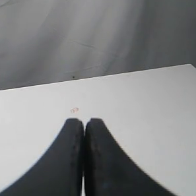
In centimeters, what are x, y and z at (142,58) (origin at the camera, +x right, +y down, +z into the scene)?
(13.4, -12.0, 98.9)

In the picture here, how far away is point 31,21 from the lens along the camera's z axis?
859mm

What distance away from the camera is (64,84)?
0.681 meters

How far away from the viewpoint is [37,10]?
84.9cm

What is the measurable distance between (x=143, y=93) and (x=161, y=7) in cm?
40.5

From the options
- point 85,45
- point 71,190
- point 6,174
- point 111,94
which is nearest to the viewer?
point 71,190

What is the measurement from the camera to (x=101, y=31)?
920mm

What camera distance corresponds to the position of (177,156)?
17.97 inches

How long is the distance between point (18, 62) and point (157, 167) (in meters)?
0.582

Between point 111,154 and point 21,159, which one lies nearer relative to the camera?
point 111,154

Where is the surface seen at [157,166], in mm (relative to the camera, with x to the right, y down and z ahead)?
(77, 89, 442)

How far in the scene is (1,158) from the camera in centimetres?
47.8

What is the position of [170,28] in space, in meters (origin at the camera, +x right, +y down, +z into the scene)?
(0.213, -0.204, 0.956)

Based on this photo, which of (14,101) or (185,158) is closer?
(185,158)

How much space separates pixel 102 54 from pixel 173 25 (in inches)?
8.78

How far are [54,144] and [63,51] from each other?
2.762ft

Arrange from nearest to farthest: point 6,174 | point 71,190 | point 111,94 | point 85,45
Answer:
point 71,190 < point 6,174 < point 111,94 < point 85,45

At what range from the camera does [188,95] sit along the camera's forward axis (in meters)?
0.602

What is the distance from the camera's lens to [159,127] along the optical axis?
20.52 inches

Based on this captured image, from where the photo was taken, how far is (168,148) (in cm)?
47.3

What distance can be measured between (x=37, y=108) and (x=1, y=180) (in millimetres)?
186

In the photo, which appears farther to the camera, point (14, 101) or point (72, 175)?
point (14, 101)

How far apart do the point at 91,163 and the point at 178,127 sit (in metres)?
0.443
